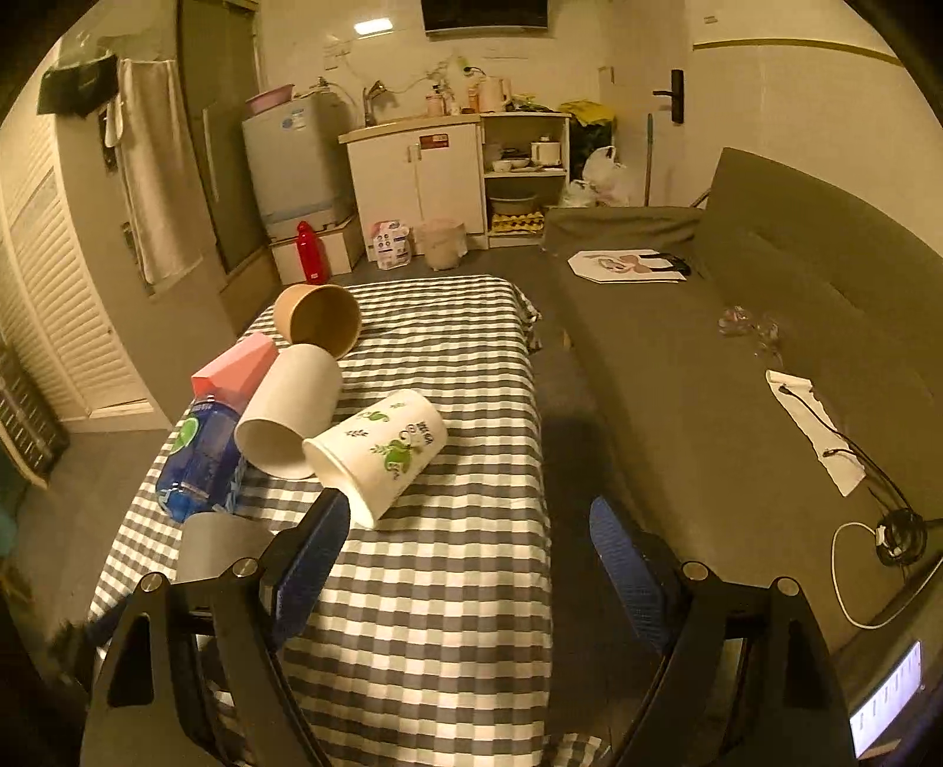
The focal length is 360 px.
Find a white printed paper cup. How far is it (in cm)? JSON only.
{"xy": [371, 456], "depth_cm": 20.5}
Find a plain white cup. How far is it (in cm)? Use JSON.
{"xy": [293, 406], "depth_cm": 24.2}
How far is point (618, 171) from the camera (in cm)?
161.7
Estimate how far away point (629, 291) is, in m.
0.864
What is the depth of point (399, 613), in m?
0.185
